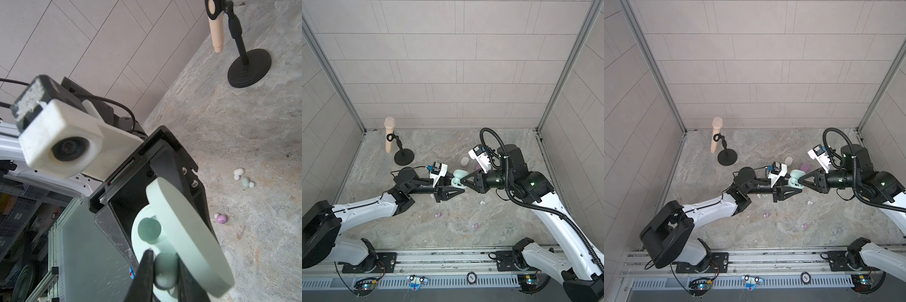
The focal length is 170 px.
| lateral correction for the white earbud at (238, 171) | right |
